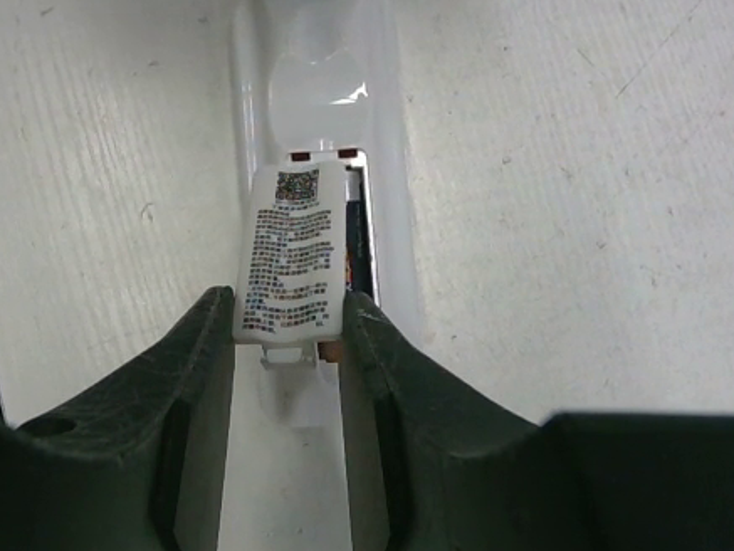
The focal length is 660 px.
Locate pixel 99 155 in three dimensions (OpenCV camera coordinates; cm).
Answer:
(-8.5, -3.8, 20.0)

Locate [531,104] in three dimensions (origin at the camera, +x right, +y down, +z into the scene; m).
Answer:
(0.052, -0.055, 0.214)

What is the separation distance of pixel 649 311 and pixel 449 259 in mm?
64

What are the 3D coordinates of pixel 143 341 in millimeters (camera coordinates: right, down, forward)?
(-69, 21, 201)

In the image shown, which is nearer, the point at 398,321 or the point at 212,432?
the point at 212,432

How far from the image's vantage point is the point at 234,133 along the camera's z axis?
0.205 metres

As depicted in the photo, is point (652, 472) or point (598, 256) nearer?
point (652, 472)

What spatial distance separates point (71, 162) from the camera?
19.9 centimetres

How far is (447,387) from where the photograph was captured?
94mm

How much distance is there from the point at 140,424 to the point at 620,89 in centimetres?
19.4

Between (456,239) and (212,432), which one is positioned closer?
(212,432)

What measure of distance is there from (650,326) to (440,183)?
0.258 feet

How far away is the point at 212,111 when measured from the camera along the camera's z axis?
204 mm

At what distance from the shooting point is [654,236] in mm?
217

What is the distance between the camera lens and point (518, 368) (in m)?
0.212

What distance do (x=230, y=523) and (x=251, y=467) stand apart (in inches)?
0.69

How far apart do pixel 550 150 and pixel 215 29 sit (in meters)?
0.114

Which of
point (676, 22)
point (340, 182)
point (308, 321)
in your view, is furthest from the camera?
point (676, 22)

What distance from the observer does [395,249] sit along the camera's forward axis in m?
0.208

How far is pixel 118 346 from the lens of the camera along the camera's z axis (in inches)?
7.87

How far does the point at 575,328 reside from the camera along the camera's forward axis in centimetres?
21.4

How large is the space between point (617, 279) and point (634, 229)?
0.017m

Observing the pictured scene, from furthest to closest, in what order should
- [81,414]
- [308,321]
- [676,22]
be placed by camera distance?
[676,22]
[308,321]
[81,414]
